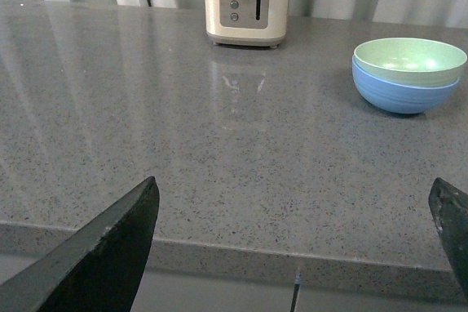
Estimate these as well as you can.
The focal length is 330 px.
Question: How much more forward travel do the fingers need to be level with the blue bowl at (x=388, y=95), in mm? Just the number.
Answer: 278

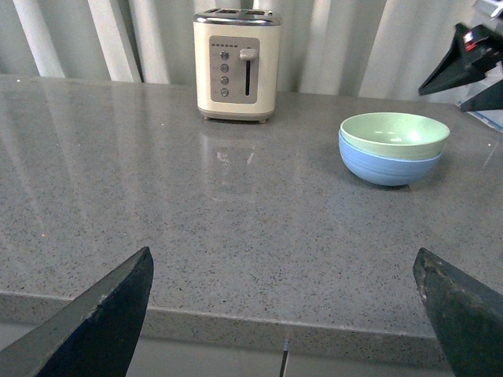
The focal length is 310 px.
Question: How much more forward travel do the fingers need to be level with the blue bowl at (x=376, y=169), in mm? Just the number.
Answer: 277

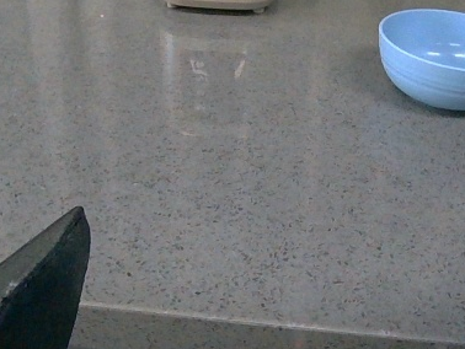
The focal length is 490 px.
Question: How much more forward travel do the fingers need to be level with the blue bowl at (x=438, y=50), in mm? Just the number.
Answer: 377

